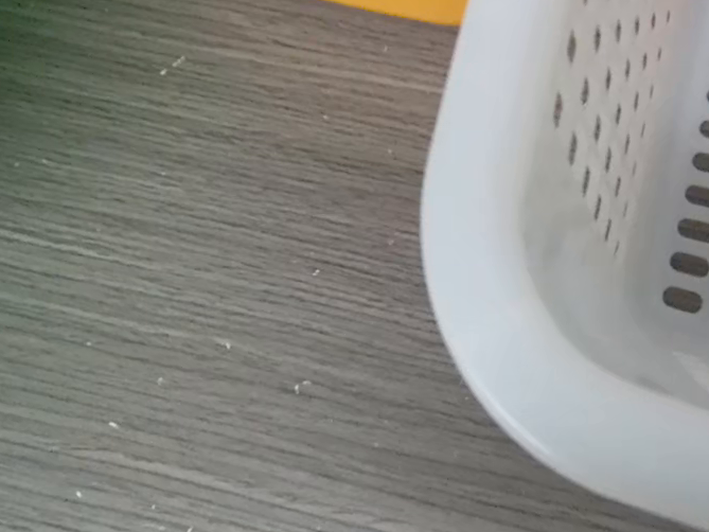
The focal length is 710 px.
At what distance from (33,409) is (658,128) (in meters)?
0.19

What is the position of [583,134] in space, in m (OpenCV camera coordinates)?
(0.041, -0.022, 0.122)

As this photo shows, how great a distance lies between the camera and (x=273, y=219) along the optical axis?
22.5 cm

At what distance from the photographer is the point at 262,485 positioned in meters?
0.21

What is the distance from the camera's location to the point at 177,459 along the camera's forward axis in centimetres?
21.6

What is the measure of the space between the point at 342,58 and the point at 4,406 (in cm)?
13.7

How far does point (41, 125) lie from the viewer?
0.25 meters

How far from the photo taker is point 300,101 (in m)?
0.23

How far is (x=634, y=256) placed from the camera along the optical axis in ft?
0.62

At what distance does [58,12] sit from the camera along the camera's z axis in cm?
26.2

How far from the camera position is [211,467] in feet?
0.70

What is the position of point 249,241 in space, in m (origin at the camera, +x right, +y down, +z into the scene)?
(-0.028, -0.006, 0.225)

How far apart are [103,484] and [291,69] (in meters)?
0.13

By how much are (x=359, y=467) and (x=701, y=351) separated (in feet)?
0.33

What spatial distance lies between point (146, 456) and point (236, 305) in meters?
0.05

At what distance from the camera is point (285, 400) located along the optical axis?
0.21m

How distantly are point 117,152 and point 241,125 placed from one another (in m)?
0.04

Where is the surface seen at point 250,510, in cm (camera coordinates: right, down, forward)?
(-2.6, 6.3, 20.6)
